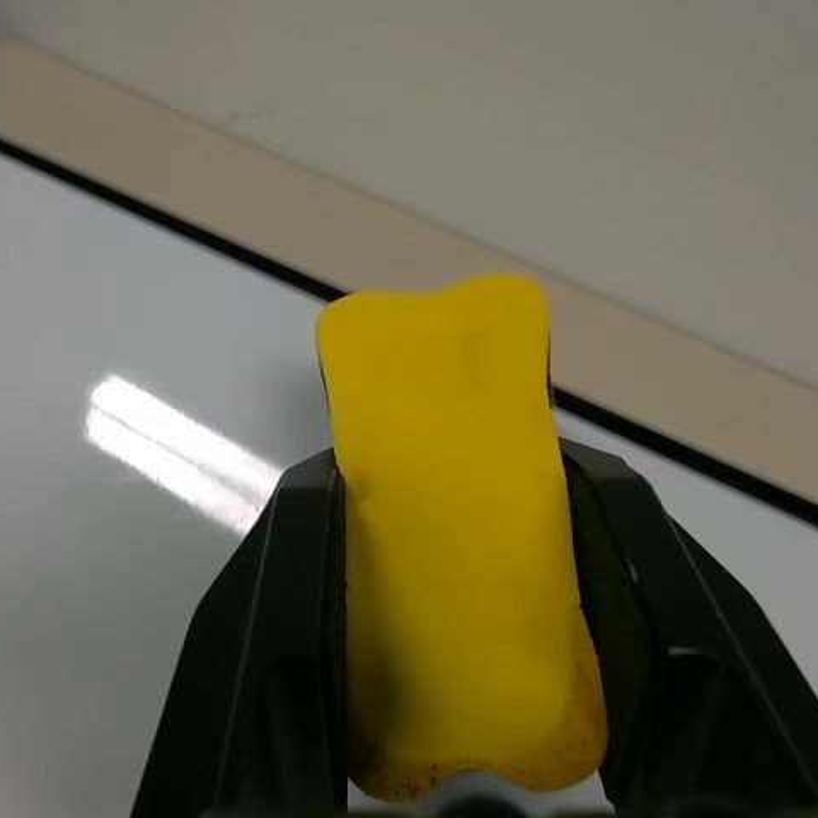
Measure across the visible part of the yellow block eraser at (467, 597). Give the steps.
True span ≈ 6.6 cm
Opposite edges: (439, 290), (483, 768)
Span in the image = √((483 - 439)² + (768 - 290)²) = 480 px
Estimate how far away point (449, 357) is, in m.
0.098
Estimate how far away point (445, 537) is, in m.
0.083
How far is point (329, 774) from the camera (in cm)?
6.4
